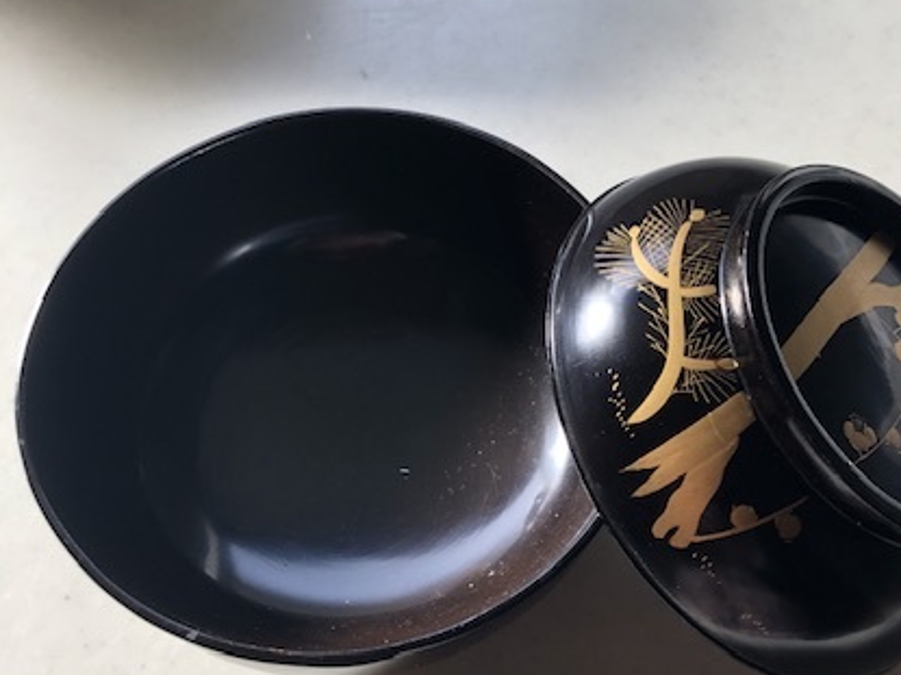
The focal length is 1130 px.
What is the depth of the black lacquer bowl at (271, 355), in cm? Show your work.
Edge pixels: (15, 391), (553, 388)
Actual size ≈ 11.8 cm
Size in pixels = √((553 - 15)² + (391 - 388)²) = 538 px
Depth = focal length × actual size / size in pixels = 1130 × 11.8 / 538 = 24.8 cm
